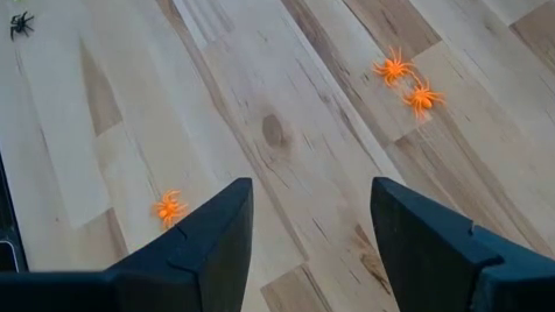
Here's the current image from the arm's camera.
Question: For a straight-on approach to the single orange trinket @ (170,207), what lateral and vertical repositioning does the gripper need first in mm?
Answer: 104 left / 118 down

